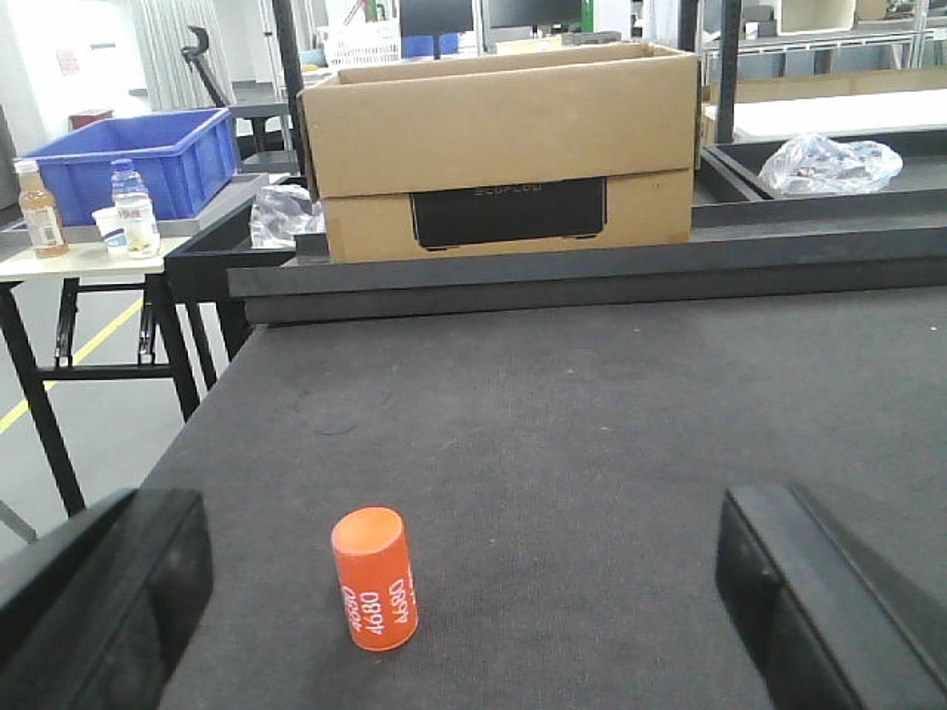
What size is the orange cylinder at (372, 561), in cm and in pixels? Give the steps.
True size ≈ 8.8 cm
Opposite edges: (363, 510), (389, 648)
Apparent size = √((389 - 363)² + (648 - 510)²) = 140 px
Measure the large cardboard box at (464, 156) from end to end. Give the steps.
True size ≈ 45.1 cm
Opposite edges: (316, 167), (693, 140)
Apparent size = √((693 - 316)² + (167 - 140)²) = 378 px
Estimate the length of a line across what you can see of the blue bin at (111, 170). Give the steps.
True size ≈ 46.3 cm
Opposite edges: (44, 177), (235, 160)
Apparent size = √((235 - 44)² + (177 - 160)²) = 192 px
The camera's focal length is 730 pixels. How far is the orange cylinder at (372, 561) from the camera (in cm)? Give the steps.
Distance = focal length × true size / apparent size = 730 × 8.8 / 140 = 45.9 cm
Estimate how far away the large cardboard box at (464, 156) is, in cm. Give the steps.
Distance = focal length × true size / apparent size = 730 × 45.1 / 378 = 87.1 cm
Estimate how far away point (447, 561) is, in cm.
54.1
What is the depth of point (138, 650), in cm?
8.5
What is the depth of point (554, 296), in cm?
92.8
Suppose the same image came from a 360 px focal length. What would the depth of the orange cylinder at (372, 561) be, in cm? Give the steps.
Distance = focal length × true size / apparent size = 360 × 8.8 / 140 = 22.6 cm
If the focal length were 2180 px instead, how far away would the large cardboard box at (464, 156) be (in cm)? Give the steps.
Distance = focal length × true size / apparent size = 2180 × 45.1 / 378 = 260.1 cm
